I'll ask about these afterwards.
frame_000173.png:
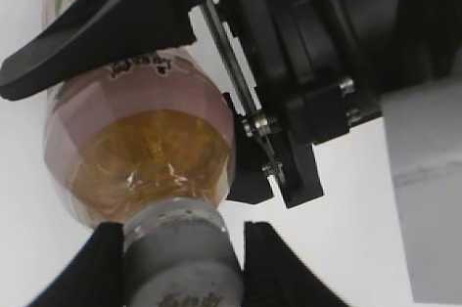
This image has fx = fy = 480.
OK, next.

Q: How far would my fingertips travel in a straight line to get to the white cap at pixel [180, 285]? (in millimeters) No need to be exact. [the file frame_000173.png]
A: The separation between the fingertips and the white cap at pixel [180, 285] measures 12 mm.
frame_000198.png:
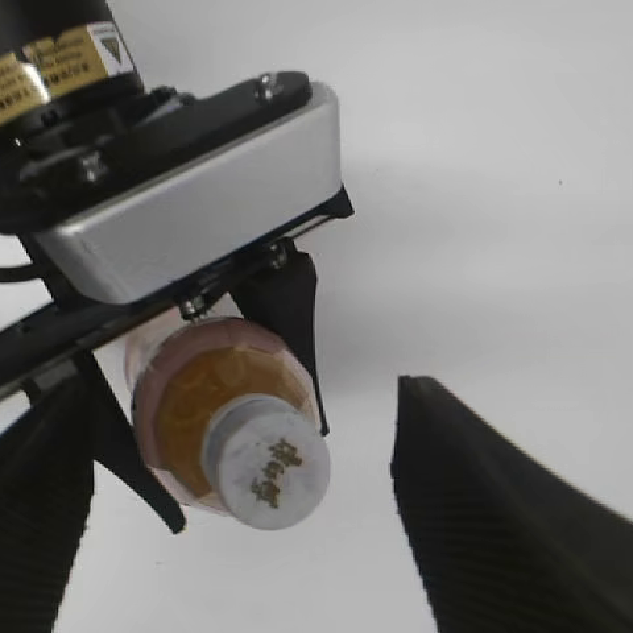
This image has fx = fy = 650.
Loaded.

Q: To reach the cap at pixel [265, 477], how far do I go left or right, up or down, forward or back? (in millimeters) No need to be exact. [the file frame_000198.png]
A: In the end effector's own frame, reaching the cap at pixel [265, 477] takes a move of 5 mm right, 34 mm down and 27 mm forward.
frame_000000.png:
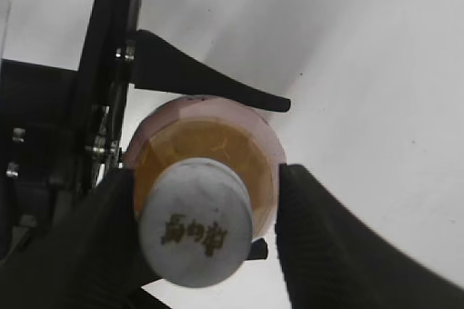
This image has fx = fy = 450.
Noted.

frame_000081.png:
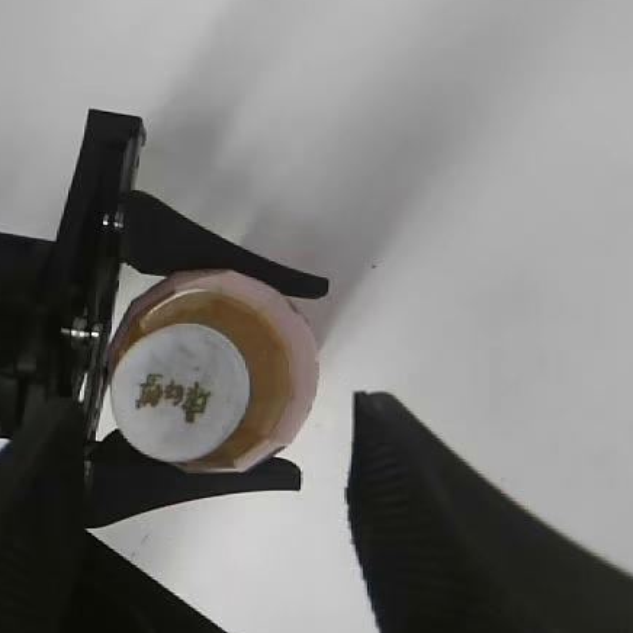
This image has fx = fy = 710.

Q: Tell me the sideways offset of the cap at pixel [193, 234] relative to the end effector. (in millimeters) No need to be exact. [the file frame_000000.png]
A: The left/right displacement of the cap at pixel [193, 234] relative to the tool tip is 3 mm left.
